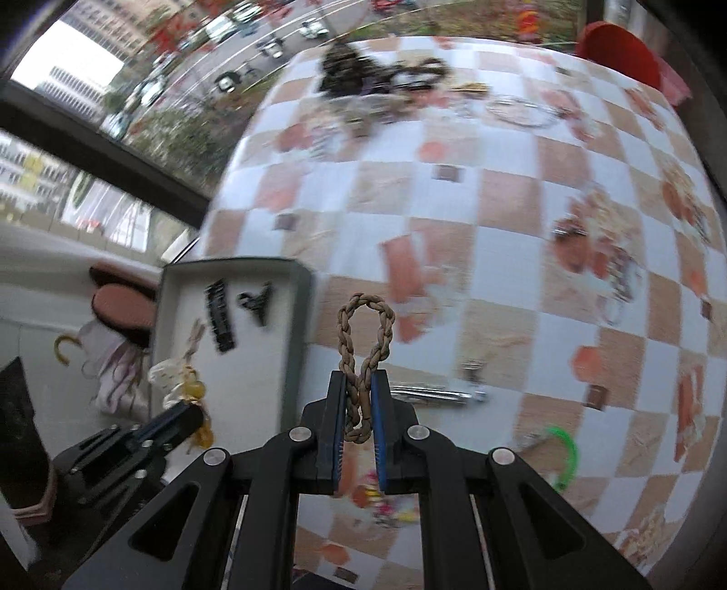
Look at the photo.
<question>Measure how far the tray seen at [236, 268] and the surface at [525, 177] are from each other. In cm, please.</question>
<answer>About 30.9 centimeters.</answer>
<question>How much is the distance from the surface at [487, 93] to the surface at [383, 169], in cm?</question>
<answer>About 18.3 centimeters.</answer>
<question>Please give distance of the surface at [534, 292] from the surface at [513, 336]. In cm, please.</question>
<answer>About 4.2 centimeters.</answer>
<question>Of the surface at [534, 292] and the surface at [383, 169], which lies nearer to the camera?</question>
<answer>The surface at [534, 292].</answer>
